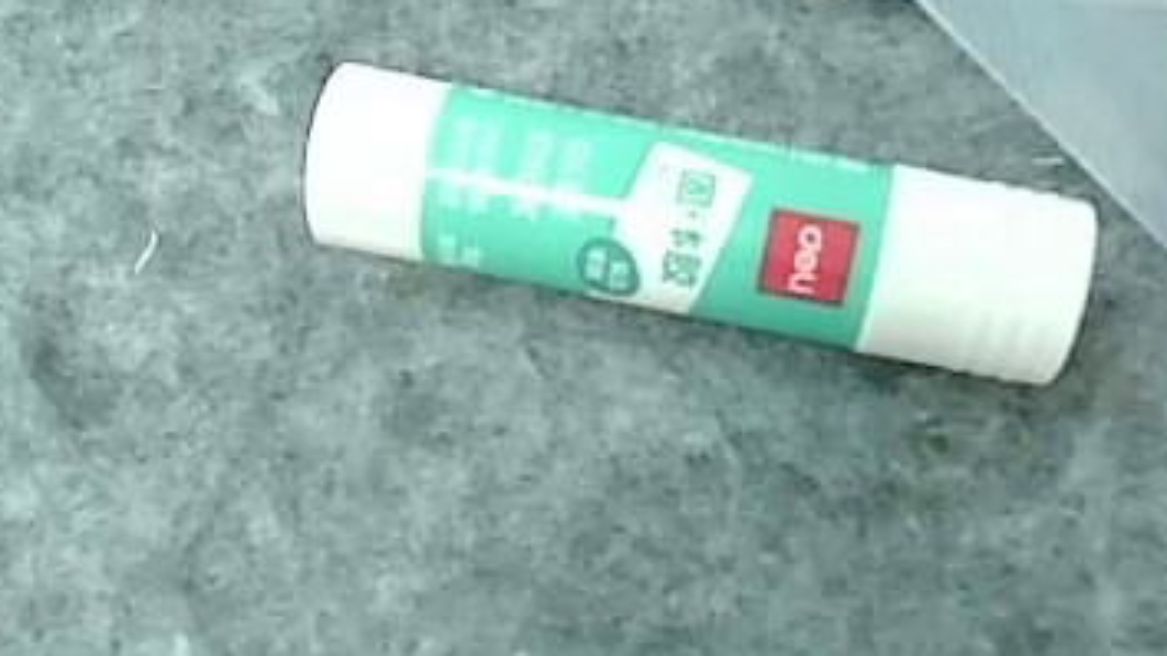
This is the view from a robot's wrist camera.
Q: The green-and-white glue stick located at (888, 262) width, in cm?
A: 2cm.
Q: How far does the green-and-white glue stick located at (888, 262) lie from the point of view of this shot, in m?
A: 0.15m.
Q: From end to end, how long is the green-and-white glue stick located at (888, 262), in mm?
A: 80mm.
